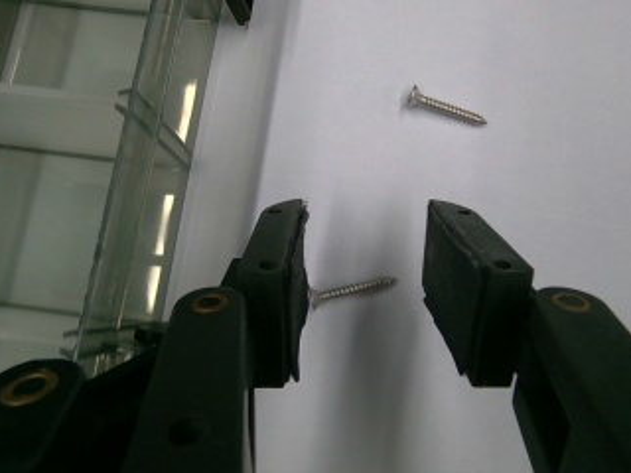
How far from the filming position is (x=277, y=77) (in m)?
0.130

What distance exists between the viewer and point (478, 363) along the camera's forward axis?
0.076 meters

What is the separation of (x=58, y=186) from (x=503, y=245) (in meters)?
0.122

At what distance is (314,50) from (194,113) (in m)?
0.041

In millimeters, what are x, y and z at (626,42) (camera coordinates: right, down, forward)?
(96, -60, 127)

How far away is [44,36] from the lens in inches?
5.36

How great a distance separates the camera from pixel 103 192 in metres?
0.127

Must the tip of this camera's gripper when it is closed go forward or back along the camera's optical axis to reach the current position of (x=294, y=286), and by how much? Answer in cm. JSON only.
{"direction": "back", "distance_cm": 3.0}

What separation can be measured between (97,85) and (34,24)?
30mm

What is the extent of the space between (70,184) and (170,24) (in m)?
0.060

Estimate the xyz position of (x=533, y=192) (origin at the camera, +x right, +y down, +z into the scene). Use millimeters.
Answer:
(63, -13, 120)

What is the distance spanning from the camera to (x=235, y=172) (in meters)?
0.126

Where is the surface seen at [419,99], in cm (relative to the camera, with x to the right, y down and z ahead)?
(3.1, -4.0, 12.4)

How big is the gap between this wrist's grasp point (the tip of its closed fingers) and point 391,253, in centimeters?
0.9

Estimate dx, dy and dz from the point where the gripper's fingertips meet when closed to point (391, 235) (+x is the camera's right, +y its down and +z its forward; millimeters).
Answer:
(6, -7, 8)

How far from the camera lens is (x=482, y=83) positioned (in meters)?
0.127

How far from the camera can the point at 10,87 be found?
0.090 metres

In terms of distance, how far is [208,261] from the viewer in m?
0.122

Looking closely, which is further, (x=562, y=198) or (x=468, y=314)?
(x=562, y=198)

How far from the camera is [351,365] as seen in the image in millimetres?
115

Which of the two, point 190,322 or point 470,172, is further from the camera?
point 470,172

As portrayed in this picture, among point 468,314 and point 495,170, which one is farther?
point 495,170

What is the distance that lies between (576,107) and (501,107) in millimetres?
23

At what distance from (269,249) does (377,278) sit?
47 mm

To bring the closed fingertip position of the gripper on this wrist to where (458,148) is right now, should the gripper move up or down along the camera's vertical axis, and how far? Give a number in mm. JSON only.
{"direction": "up", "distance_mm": 32}
